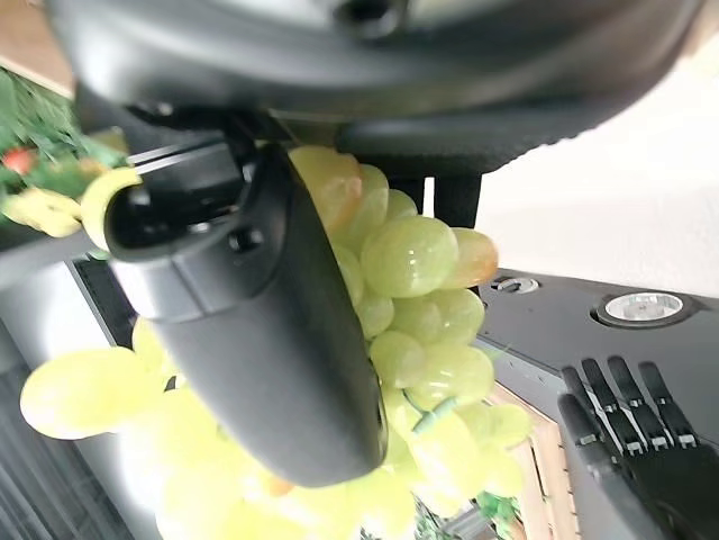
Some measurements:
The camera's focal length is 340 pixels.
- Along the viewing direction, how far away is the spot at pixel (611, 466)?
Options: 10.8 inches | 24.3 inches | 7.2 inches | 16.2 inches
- 10.8 inches
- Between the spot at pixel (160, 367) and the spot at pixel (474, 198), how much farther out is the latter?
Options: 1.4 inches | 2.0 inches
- 1.4 inches
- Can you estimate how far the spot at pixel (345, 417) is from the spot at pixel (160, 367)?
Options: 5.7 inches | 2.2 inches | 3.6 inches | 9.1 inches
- 2.2 inches
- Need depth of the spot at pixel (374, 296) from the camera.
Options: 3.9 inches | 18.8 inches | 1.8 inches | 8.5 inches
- 3.9 inches
